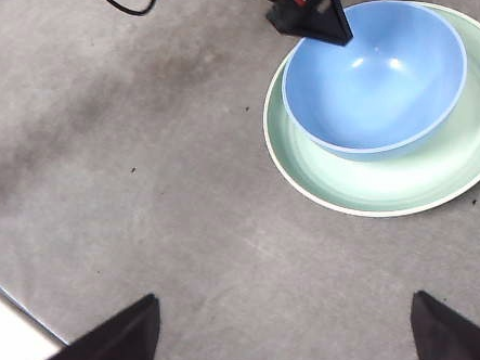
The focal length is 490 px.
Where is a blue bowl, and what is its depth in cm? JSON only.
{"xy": [366, 98], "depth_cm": 42.7}
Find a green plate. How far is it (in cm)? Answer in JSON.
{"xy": [417, 181], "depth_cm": 38.2}
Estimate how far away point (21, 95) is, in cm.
54.6
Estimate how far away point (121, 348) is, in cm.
9.9
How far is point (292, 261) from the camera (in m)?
0.39
